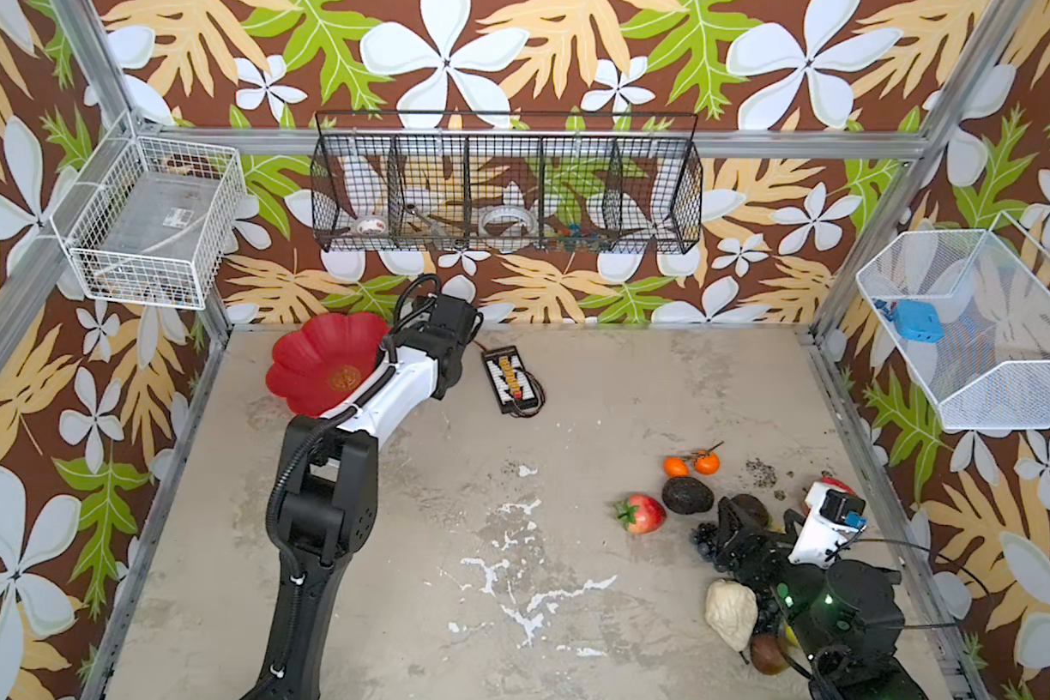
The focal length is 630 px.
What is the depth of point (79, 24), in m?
0.80
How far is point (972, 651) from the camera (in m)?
0.89
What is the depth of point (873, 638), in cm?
56.1
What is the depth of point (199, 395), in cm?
117.9
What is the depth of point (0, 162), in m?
0.70
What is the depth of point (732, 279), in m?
1.18
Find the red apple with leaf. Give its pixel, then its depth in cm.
(639, 514), 93.0 cm
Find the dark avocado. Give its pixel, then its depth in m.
(685, 495), 0.943 m
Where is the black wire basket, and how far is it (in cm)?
(558, 184), 98.5 cm
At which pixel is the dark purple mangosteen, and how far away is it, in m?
(751, 508), 0.934 m
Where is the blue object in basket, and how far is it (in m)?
(917, 320), 0.872 m
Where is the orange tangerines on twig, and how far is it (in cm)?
(706, 461), 101.1 cm
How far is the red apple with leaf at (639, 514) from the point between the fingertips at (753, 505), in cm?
18.7
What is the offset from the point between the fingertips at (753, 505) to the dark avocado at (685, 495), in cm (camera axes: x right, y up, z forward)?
-3.4, -1.4, 16.1
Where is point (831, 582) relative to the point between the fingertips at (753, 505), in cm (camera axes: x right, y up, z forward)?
-1.2, -3.4, -20.0
